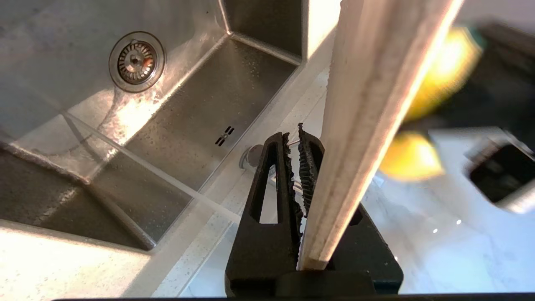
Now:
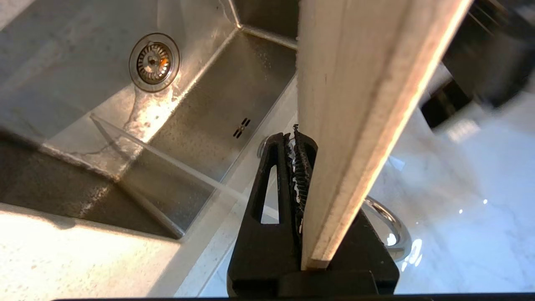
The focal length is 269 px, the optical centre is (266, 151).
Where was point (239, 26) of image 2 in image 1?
[229, 33]
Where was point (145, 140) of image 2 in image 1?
[121, 143]
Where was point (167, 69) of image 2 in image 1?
[150, 70]
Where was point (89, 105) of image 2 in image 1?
[61, 101]
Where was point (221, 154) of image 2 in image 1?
[201, 162]
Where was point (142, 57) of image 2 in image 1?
[124, 55]
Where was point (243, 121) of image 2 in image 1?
[226, 129]
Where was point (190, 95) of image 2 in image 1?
[173, 99]
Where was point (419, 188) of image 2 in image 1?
[401, 207]
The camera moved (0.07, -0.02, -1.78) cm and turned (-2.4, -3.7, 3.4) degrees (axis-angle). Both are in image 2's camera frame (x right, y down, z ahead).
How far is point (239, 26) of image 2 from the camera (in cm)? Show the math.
In image 1: (229, 33)
Lens distortion: small
Corrected for the turn = (229, 33) rotated by (2.4, 3.7, -3.4) degrees = (239, 22)
Disparity in y = 22 - 26 = -4 px, too small to triangulate
Depth by eye: about 66.6 cm
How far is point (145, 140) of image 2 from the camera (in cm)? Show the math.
In image 1: (121, 143)
Lens distortion: small
Corrected for the turn = (121, 143) rotated by (2.4, 3.7, -3.4) degrees = (142, 140)
Disparity in x = 142 - 145 = -3 px, too small to triangulate
Depth by eye: about 58.0 cm
